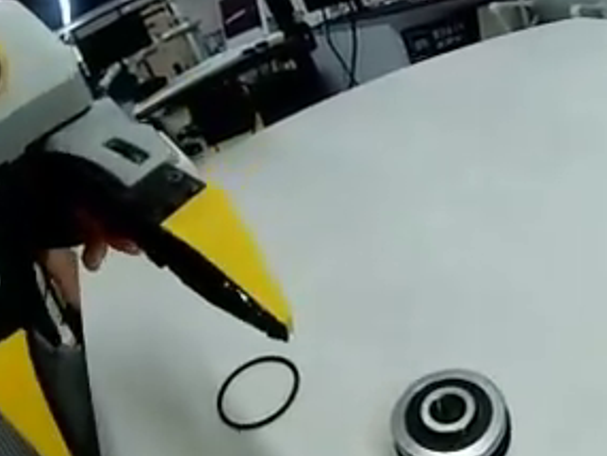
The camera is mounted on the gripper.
### For my depth test, please say which of the point at (476, 141) and the point at (133, 365) is the farther object.
[a] the point at (476, 141)
[b] the point at (133, 365)
a

### Tell me the distance from the viewpoint to the point at (591, 133).
[a] 45.7 inches
[b] 12.8 inches
[c] 6.8 inches
[d] 24.2 inches
b

### Estimate, in the real 3D scene, the distance from the point at (403, 239) to the point at (591, 133).
[a] 8.4 inches
[b] 28.5 inches
[c] 15.5 inches
a

### What distance separates the point at (403, 239) from the camera?
[a] 10.8 inches
[b] 20.4 inches
a

### Between the point at (179, 67) and the point at (133, 365), how far is it?
[a] 69.7 inches
[b] 306.6 inches
[c] 187.1 inches
[d] 114.2 inches
c

### How far into the scene is the point at (179, 67), counting from the camera?
[a] 176.8 inches
[b] 354.9 inches
a

### Distance of the point at (446, 131) relative to the point at (205, 169)?
[a] 20.6 inches
[b] 6.8 inches
[c] 3.9 inches
[d] 11.8 inches
d

### Please tell me the depth of the point at (205, 169) as seen from the camera.
[a] 22.3 inches
[b] 38.6 inches
[c] 66.9 inches
[d] 115.8 inches
a

